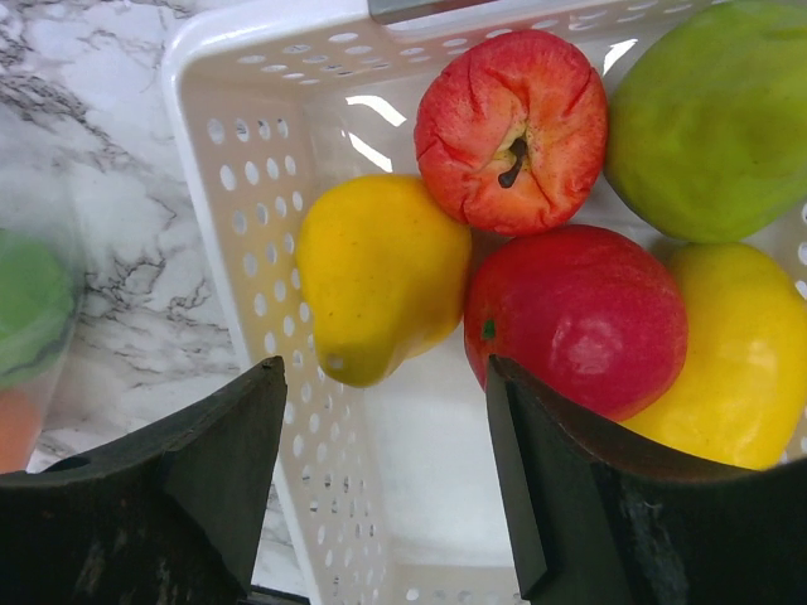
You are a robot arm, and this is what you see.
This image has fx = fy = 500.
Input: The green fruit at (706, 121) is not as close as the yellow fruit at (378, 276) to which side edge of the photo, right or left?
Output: Left
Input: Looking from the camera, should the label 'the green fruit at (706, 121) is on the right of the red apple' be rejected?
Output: No
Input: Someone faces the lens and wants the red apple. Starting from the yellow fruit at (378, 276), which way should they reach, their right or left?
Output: Left
